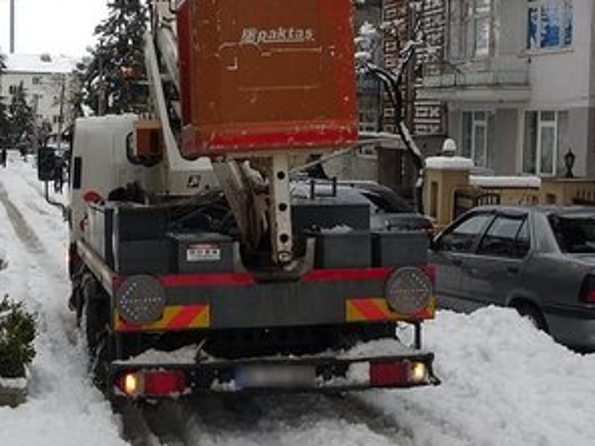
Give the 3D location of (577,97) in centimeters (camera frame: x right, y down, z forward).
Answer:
(614, -278, 2447)

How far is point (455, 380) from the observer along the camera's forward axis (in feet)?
28.4

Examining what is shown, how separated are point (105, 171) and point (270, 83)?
4560 mm

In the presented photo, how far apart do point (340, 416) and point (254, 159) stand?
79.6 inches

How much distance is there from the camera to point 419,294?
7.77 m

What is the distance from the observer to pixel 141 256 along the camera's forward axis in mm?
7373

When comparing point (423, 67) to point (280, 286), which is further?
point (423, 67)

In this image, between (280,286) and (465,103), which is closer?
(280,286)

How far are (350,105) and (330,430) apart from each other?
222 cm

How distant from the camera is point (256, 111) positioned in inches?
280

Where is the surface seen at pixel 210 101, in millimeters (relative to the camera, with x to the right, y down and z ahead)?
(-574, -797, 7084)

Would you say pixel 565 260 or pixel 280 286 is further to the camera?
pixel 565 260

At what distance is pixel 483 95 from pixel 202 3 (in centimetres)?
2090

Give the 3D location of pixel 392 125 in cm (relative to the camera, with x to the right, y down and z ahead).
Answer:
(286, -295, 3306)

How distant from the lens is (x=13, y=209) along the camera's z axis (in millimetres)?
30411

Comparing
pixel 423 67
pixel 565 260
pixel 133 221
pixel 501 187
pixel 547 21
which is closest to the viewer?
pixel 133 221

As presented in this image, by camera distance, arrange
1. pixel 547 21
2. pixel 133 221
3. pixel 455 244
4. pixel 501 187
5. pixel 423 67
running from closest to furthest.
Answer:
pixel 133 221 → pixel 455 244 → pixel 501 187 → pixel 547 21 → pixel 423 67

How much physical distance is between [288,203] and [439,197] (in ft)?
47.2

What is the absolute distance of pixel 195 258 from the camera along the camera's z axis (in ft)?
24.3

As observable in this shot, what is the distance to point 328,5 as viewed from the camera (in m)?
7.20

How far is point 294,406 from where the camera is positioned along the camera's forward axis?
8.42 meters

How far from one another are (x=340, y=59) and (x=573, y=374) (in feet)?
10.6

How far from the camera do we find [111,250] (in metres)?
7.67
